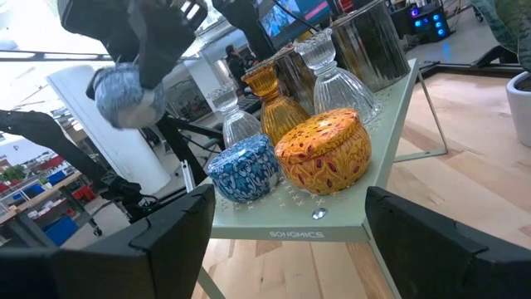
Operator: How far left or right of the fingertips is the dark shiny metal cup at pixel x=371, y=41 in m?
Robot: Right by 0.12 meters.
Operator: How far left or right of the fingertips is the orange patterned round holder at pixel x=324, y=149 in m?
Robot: Right by 0.03 meters.
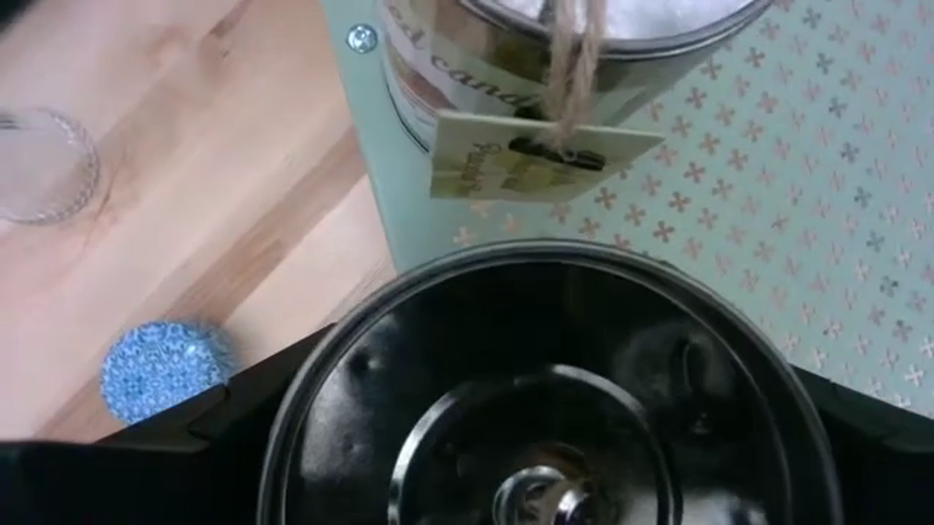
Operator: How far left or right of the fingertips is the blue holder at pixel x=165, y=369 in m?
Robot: Left by 0.17 meters.
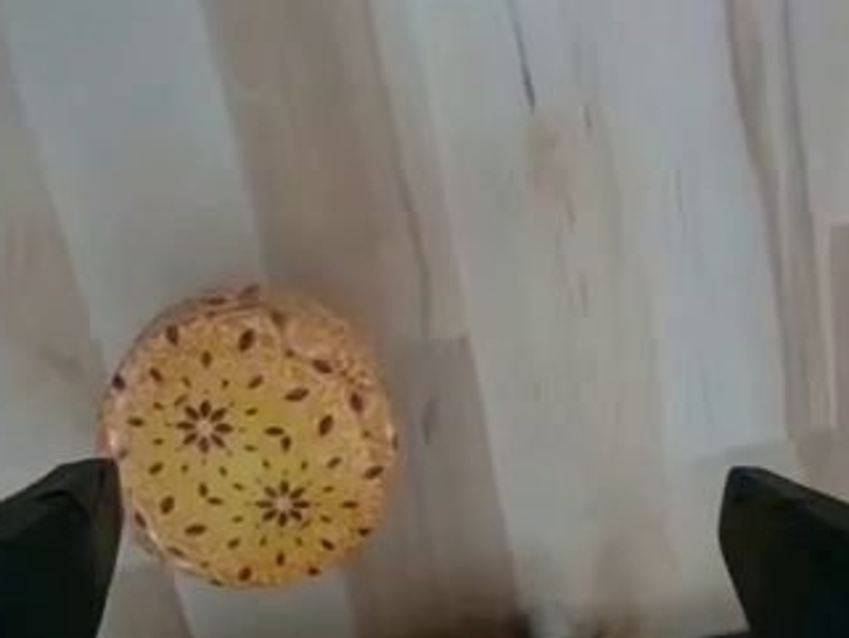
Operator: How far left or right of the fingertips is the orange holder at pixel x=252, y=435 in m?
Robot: Left by 0.03 meters.
